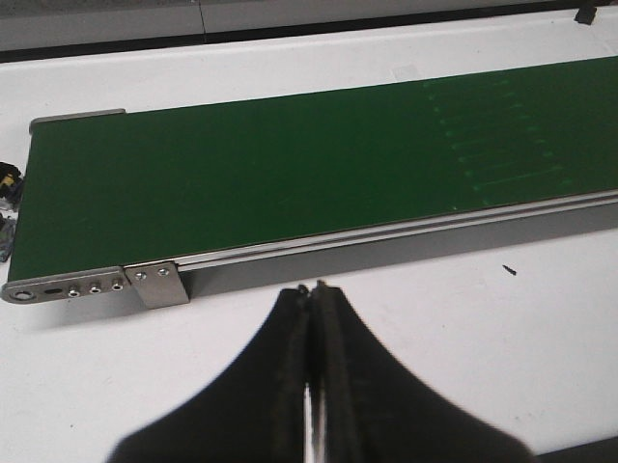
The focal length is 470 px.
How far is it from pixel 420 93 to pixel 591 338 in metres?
0.253

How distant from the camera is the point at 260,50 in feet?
1.884

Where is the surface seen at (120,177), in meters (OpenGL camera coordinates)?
(-0.149, 0.028, -0.376)

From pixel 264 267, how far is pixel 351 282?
77 millimetres

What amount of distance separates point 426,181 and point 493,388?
167mm

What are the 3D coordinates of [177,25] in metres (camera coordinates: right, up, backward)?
(-0.153, 0.215, -0.553)

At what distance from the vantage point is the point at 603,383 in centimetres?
37.2

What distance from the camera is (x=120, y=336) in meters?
0.378

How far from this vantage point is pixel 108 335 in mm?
378

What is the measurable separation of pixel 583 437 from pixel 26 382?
41.1cm

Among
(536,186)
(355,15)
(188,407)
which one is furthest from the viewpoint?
(355,15)

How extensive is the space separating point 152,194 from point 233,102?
0.115 metres

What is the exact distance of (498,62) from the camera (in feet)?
1.900

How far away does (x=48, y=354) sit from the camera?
36.7 cm

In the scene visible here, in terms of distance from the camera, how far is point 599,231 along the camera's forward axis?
45.0cm

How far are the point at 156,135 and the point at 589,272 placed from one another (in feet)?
1.296

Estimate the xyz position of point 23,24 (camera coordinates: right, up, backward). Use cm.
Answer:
(-30.6, 20.0, -51.3)

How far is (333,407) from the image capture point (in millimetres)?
64

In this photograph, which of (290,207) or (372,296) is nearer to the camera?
(290,207)

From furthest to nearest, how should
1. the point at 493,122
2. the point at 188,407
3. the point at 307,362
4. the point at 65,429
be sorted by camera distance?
1. the point at 493,122
2. the point at 65,429
3. the point at 307,362
4. the point at 188,407

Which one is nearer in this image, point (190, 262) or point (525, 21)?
point (190, 262)

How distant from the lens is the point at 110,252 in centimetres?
33.9

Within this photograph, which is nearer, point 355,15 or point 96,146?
point 96,146
